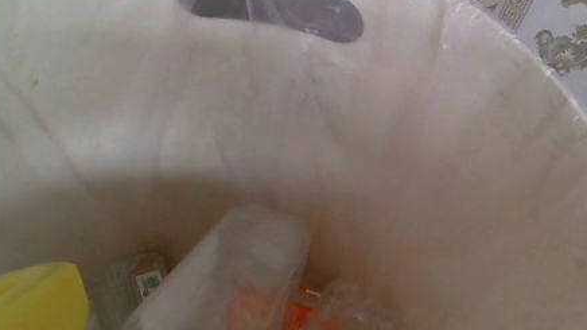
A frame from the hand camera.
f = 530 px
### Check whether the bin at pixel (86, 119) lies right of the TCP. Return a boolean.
False

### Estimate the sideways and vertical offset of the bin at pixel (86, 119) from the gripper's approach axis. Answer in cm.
12.9 cm to the left and 5.6 cm down

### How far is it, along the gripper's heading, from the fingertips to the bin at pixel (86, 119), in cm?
16.4 cm

